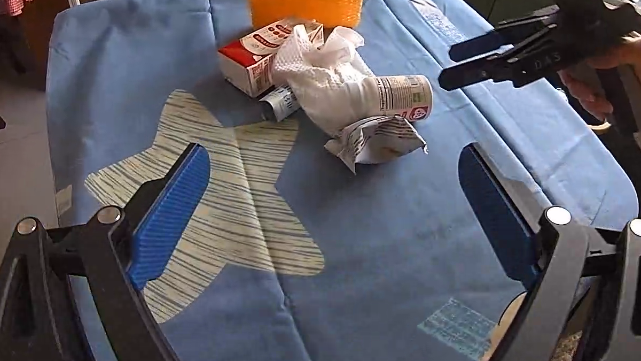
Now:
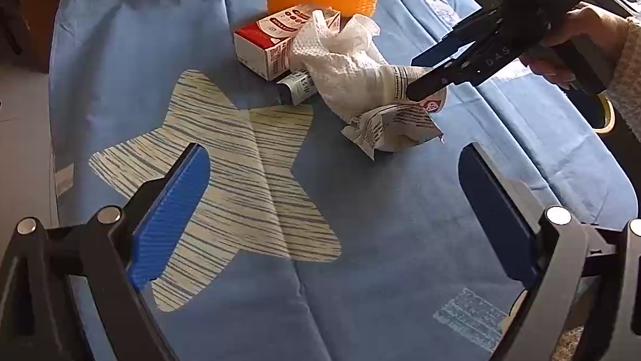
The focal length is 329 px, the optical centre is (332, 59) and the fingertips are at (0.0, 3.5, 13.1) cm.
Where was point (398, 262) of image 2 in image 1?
[382, 274]
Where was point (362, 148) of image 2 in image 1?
[344, 162]
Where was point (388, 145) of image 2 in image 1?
[371, 158]
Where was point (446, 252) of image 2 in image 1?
[431, 263]
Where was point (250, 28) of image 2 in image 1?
[233, 46]
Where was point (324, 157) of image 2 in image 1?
[308, 172]
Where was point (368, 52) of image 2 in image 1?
[352, 63]
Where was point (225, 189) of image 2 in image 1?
[212, 205]
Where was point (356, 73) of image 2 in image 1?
[338, 85]
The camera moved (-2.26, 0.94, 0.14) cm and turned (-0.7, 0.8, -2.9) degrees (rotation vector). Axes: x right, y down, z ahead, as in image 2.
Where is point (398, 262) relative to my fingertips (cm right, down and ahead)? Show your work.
In image 1: (382, 274)
Lens distortion: too large to triangulate
Depth ≈ 20.9 cm
Right of the camera ≈ 4.9 cm
Down from the camera ≈ 15.2 cm
From the fingertips = (right, down, depth) − fingertips = (4.9, 15.2, 20.9) − (0.0, 3.5, 13.1) = (4.9, 11.7, 7.8) cm
Between the fingers? no
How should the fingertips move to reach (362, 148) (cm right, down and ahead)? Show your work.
In image 1: (344, 162)
Lens distortion: small
Corrected for the turn = (344, 162) rotated by (0.7, -0.8, 2.9) degrees = (334, 158)
Disparity in x = 334 − 362 = -28 px
Pixels from centre = 334 − 332 = 2 px
Depth = (focal length × move right − pixels from centre × move ahead) / disparity = (329 × (-2.26) − 2 × 0.14) / (-28) = (-743.54 − 0.28) / (-28) = -743.82 / (-28) = 26.6 cm
Right of the camera ≈ 2.5 cm
Down from the camera ≈ 7.4 cm
From the fingertips = (right, down, depth) − fingertips = (2.5, 7.4, 26.6) − (0.0, 3.5, 13.1) = (2.5, 3.9, 13.5) cm
Between the fingers? no
